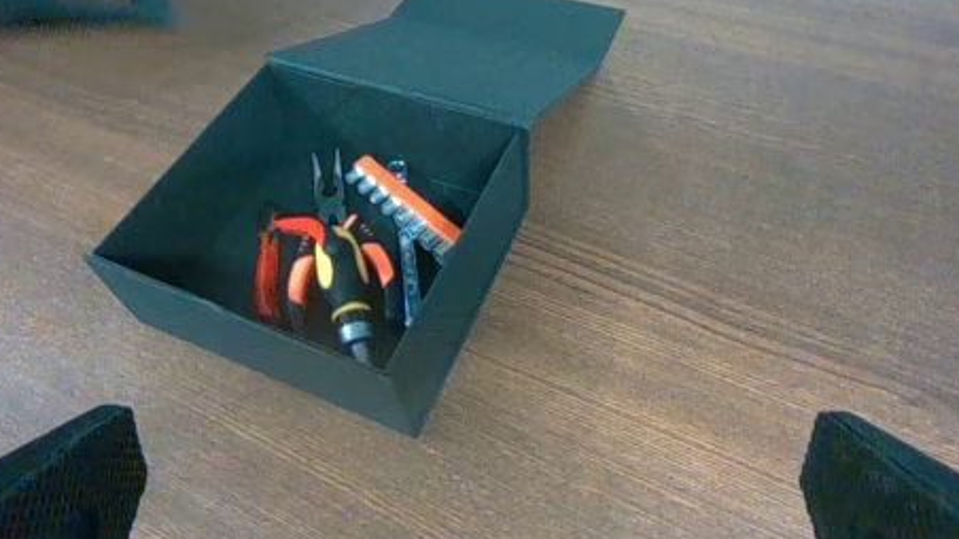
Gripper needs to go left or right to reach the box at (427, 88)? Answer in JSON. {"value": "left"}
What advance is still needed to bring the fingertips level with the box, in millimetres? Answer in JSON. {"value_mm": 377}
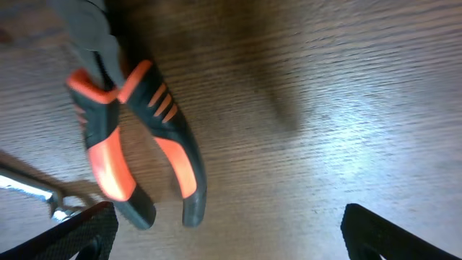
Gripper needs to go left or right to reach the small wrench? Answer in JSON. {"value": "left"}
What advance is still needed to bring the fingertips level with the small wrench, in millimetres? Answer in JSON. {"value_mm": 35}
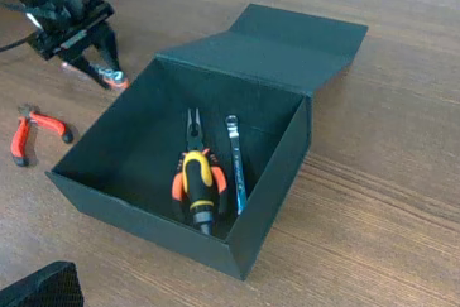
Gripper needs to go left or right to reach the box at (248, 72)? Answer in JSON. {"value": "left"}
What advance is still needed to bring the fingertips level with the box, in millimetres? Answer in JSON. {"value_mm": 373}
